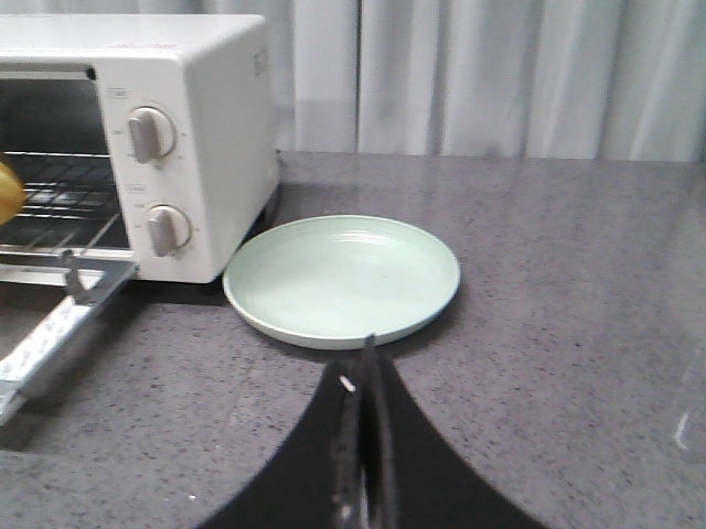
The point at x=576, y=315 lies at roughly 17 inches from the camera.
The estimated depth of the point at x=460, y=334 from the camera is 17 inches.
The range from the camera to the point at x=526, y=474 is 12 inches.
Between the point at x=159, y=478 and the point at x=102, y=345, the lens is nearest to the point at x=159, y=478.
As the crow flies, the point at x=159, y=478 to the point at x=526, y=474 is 8 inches.
